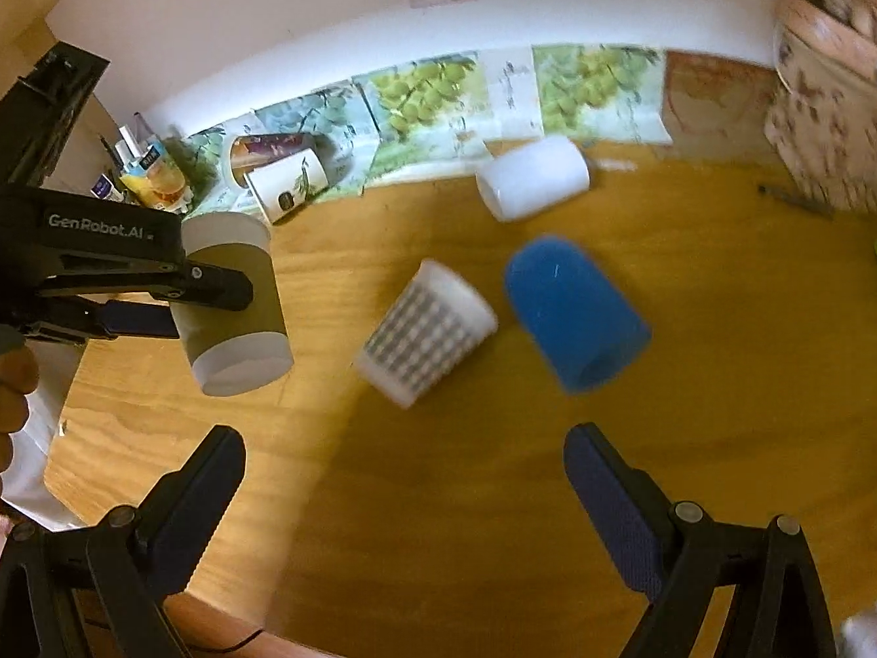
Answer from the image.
If I tell a helper to swap the blue cup at pixel (x=574, y=310) with the checked white cup at pixel (x=427, y=333), in which direction would they carry the checked white cup at pixel (x=427, y=333) across the image, left or right?
A) right
B) left
=> A) right
If the camera pans left, does the blue cup at pixel (x=574, y=310) leave the frame earlier or later than whatever is at the centre right now?
A) earlier
B) later
=> A) earlier
